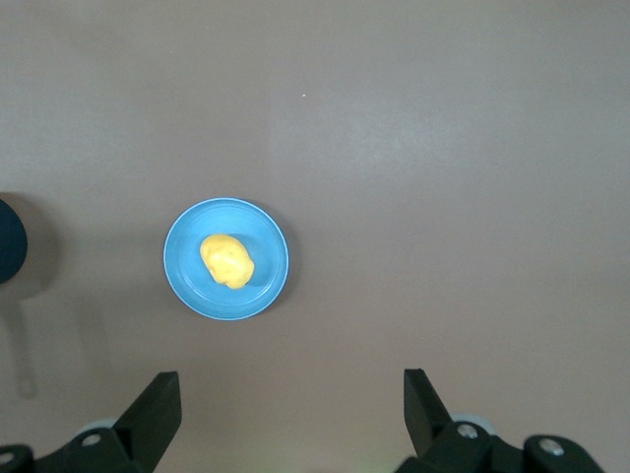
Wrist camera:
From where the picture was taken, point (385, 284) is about 63 centimetres away.
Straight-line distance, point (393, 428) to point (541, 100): 60 centimetres.
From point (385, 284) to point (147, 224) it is 40 centimetres.
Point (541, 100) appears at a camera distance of 58 centimetres.
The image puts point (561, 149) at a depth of 59 centimetres.
